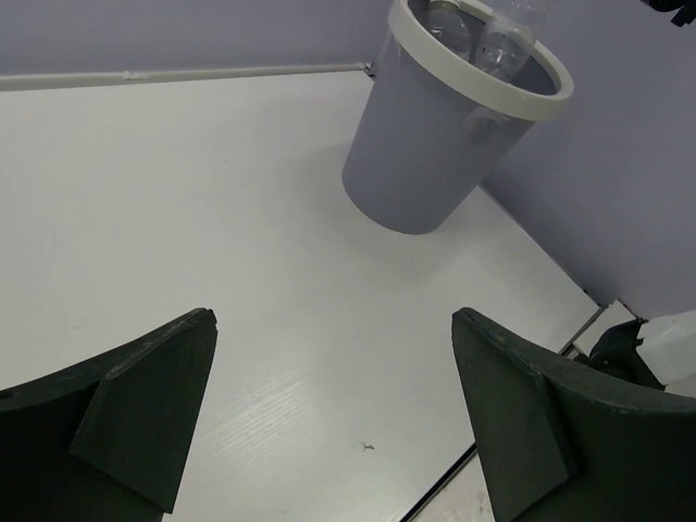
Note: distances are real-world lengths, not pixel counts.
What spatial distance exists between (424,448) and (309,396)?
142 mm

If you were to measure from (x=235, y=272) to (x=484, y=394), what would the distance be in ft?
1.423

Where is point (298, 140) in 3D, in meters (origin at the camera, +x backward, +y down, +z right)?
(-0.712, -0.212, -0.088)

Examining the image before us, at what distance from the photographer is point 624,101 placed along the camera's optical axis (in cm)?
66.2

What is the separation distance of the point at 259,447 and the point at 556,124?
2.322ft

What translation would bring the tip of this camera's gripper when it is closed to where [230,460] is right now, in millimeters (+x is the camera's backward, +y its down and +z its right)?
(-241, 163, -106)

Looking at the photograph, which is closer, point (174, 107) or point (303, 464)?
point (303, 464)

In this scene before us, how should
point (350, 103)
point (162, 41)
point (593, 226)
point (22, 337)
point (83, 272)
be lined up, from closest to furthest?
point (22, 337), point (83, 272), point (162, 41), point (593, 226), point (350, 103)

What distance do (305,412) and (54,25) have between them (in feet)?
1.986

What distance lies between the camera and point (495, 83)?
1.477 feet

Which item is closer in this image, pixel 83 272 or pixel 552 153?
pixel 83 272

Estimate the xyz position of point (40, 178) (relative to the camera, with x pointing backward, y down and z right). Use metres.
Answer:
(-0.490, -0.103, -0.361)

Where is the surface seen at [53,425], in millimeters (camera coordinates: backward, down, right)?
(-69, 26, -49)

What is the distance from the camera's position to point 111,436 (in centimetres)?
8.5

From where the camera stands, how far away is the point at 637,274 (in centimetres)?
73.0

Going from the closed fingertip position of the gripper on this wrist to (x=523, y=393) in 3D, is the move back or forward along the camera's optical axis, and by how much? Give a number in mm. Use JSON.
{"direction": "back", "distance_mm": 59}

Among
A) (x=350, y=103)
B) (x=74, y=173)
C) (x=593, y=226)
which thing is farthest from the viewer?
(x=350, y=103)

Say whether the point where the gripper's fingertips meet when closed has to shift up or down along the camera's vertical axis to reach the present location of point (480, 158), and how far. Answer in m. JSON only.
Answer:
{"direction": "up", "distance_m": 0.158}

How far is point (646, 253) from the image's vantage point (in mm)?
710

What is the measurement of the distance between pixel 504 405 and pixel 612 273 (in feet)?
2.584

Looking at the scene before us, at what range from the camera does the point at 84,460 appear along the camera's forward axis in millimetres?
77

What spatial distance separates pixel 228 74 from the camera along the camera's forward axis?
2.531 feet

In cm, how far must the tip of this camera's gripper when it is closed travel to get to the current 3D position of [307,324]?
36.5

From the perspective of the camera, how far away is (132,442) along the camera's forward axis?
0.094 m

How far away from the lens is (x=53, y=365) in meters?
0.382

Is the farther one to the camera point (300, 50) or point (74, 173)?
point (300, 50)
